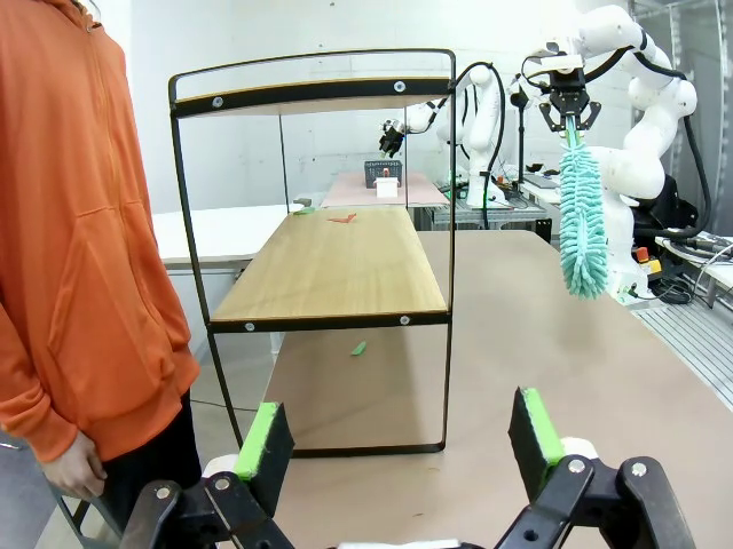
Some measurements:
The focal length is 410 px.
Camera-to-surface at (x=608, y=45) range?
587 millimeters
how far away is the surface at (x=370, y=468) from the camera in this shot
378 millimeters
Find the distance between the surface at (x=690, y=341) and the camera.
764 millimeters
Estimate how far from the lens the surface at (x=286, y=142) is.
3246 millimeters
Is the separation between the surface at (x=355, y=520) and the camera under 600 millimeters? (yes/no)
Yes
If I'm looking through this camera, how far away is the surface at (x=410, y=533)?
305 millimeters
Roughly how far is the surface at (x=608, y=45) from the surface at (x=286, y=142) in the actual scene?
3018 millimeters
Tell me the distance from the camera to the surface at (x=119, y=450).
427 millimeters
